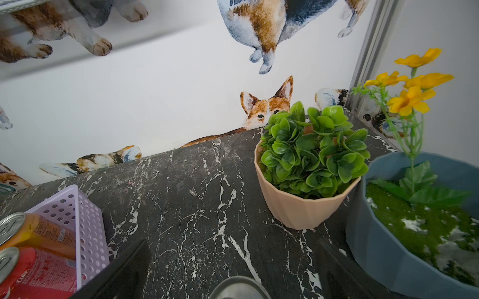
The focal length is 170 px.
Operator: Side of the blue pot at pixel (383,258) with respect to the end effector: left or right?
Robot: right
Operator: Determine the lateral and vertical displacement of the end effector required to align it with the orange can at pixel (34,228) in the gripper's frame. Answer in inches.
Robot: left: 12.4, down: 5.2
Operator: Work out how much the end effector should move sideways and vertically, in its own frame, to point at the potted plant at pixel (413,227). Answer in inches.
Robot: right: 8.3, down: 2.9
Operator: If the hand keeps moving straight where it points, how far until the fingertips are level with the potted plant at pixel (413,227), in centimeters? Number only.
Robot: 7.7
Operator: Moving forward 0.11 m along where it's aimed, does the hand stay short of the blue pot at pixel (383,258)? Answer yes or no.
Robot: No.
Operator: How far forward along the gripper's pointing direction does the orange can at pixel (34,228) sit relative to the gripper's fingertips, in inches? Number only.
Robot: 4.7
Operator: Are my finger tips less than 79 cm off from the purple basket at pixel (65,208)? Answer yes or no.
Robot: Yes.
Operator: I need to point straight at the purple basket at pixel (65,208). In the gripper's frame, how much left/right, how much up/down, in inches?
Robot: left: 13.7, down: 6.5
